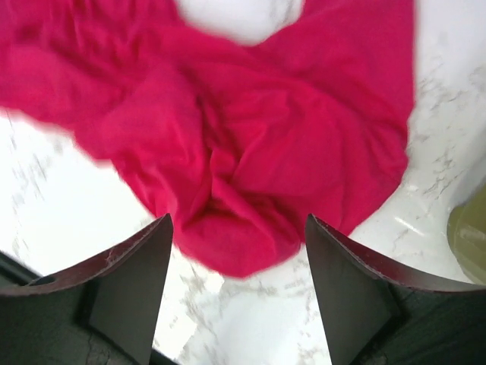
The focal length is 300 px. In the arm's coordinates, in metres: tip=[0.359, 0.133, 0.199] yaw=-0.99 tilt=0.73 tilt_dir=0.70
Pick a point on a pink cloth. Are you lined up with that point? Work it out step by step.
Pink cloth: at (237, 140)
Where the gripper would land if it went straight down: (254, 181)
Offset right in the picture ~ -0.017 m
Offset up in the picture ~ 0.041 m
Picture right, in the arm's axes = (cos(yaw), sin(yaw)) = (cos(-0.99), sin(-0.99)) = (0.549, -0.836)
Picture up, in the arm's axes = (-sin(yaw), cos(yaw)) = (0.836, 0.549)
Move = offset right * picture right + offset up * picture up = -0.017 * (0.549, -0.836) + 0.041 * (0.836, 0.549) = (0.025, 0.037) m
Goal = tip + move = (0.359, 0.133) + (0.025, 0.037) = (0.384, 0.170) m
Distance to move = sqrt(0.025**2 + 0.037**2) = 0.045 m
Lined up (within 0.02 m)? 0.045 >= 0.02, so no
